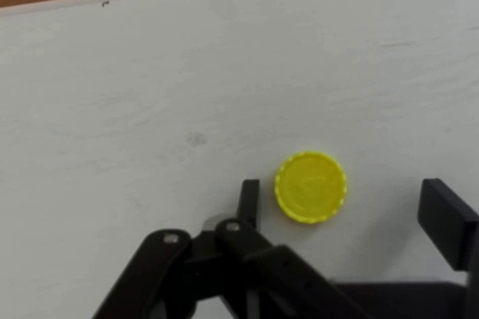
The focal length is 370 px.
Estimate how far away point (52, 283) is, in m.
0.165
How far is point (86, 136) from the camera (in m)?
0.163
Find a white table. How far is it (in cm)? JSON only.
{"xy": [99, 118], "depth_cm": 16.3}
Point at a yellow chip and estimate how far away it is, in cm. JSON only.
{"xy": [310, 187], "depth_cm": 16.4}
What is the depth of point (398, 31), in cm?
16.6
